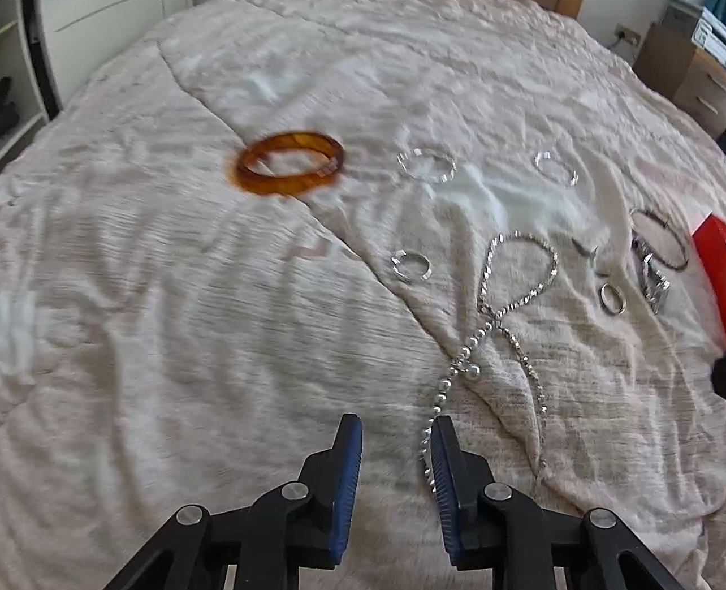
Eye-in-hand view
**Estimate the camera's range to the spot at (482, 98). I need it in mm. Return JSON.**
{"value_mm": 306}

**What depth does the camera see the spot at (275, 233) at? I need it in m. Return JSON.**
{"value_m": 0.176}

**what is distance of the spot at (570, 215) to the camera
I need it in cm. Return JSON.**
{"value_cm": 20.5}

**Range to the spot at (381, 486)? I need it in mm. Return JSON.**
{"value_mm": 122}

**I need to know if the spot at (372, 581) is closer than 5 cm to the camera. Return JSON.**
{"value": false}

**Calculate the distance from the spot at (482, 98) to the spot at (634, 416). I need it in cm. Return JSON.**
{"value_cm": 32.0}

